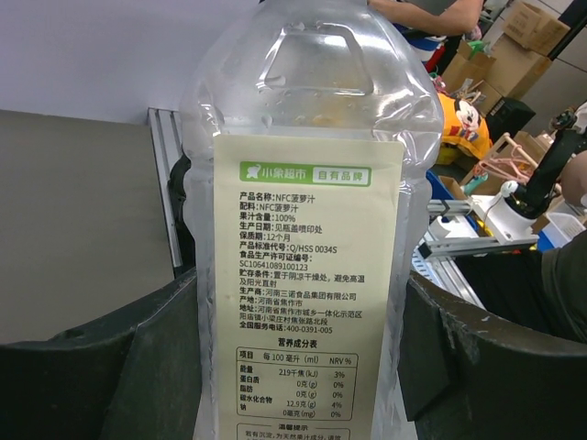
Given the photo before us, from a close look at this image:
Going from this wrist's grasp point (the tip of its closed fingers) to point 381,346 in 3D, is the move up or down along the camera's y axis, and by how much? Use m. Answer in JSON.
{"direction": "down", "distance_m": 0.018}

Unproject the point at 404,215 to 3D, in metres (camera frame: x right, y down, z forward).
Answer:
(0.030, -0.001, 0.100)

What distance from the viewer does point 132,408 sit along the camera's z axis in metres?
0.08

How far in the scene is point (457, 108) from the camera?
2650 mm

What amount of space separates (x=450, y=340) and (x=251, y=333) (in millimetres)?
54

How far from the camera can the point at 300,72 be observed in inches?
3.81

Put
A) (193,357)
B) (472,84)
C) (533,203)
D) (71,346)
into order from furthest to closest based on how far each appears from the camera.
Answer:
(472,84), (533,203), (193,357), (71,346)

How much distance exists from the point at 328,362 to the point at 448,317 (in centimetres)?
3.9

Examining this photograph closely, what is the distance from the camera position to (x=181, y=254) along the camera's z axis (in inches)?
21.32

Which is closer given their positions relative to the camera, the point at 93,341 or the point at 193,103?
the point at 93,341

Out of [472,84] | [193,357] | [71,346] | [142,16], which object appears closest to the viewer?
[71,346]

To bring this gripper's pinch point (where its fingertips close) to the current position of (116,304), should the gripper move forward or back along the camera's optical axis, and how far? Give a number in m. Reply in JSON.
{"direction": "forward", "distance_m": 0.311}

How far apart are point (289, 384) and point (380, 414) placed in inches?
1.31

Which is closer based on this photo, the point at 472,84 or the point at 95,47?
the point at 95,47

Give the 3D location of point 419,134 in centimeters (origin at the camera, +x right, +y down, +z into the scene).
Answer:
(3.3, -2.4, 9.7)

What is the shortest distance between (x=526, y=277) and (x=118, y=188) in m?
1.01

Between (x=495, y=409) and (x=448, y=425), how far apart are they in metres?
0.02

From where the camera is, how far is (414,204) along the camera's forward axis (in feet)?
0.33

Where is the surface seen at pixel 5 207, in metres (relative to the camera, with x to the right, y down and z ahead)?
(-0.401, -0.018, 0.486)

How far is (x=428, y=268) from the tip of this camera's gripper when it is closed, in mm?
663

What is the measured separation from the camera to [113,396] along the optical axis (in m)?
0.07

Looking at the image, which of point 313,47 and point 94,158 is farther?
point 94,158

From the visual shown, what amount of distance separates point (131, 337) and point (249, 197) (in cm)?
4.4

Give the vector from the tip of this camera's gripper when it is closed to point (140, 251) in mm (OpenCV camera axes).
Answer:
(-232, 26, 375)

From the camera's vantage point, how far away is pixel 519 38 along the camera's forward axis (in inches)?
131.72

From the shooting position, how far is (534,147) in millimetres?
2426

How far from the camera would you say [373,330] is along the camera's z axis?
10.4 cm
